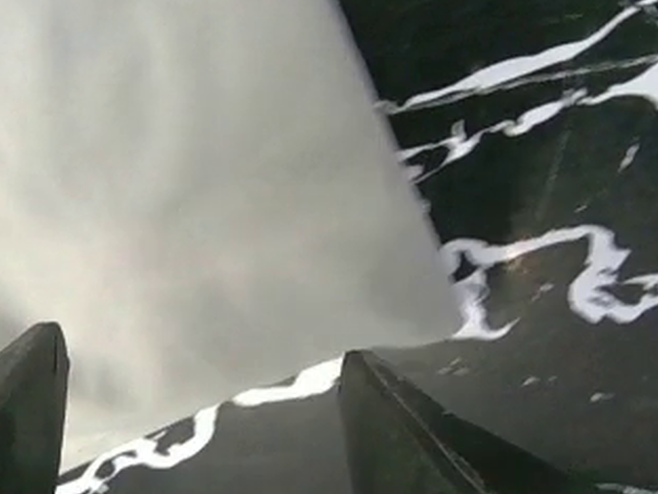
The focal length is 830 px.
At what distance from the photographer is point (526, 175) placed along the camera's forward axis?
0.159 m

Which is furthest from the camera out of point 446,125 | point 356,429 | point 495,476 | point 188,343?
point 188,343

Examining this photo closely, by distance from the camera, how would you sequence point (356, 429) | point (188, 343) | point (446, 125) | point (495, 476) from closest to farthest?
1. point (495, 476)
2. point (356, 429)
3. point (446, 125)
4. point (188, 343)

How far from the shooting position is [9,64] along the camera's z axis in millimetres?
158

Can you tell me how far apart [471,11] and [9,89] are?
0.295ft

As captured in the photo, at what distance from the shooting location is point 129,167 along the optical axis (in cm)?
16.5

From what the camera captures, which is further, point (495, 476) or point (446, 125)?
point (446, 125)

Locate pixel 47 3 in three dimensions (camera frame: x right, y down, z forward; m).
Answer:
(-0.054, -0.047, 0.152)

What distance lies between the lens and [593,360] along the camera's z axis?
6.83 inches

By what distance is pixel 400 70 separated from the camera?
15.3cm

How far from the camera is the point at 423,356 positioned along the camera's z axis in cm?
17.7

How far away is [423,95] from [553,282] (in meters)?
0.045

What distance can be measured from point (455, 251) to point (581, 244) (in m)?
0.023

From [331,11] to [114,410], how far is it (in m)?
0.104

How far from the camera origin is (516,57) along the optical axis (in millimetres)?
151

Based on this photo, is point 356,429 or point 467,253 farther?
point 467,253

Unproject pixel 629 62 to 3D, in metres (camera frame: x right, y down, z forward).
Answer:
(0.051, -0.032, 0.150)

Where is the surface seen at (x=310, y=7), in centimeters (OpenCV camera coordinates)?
(-0.4, -4.3, 14.9)

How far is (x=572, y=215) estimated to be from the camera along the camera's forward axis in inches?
6.36

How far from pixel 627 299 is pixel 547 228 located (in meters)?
0.021

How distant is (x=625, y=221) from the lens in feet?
0.529

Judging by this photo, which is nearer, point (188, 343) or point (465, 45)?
point (465, 45)

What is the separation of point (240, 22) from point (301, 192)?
0.035m
